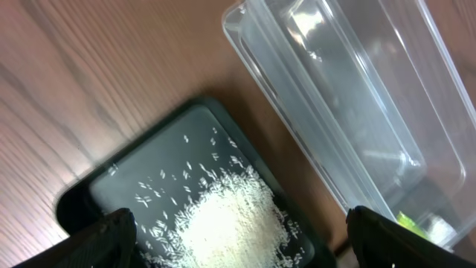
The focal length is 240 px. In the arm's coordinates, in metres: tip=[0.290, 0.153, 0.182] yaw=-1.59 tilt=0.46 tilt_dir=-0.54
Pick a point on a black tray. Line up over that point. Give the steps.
Black tray: at (175, 149)
Where the gripper would land: (199, 154)
Offset right in the image ≈ -0.026 m
Offset up in the image ≈ 0.006 m
Image right, in the arm's axes = (cos(yaw), sin(yaw)) = (cos(-1.59), sin(-1.59)) = (-0.019, -1.000)
Image up, in the arm's axes = (-sin(yaw), cos(yaw)) = (1.000, -0.019)
Move = offset right × image right + offset up × image up = -0.026 × (-0.019, -1.000) + 0.006 × (1.000, -0.019) = (0.006, 0.026) m
Goal = tip + move = (0.290, 0.153) + (0.006, 0.026) = (0.296, 0.179) m
Distance to move = √(0.006² + 0.026²) = 0.027 m
Lined up before the move (within 0.02 m)? 0.027 ≥ 0.02, so no
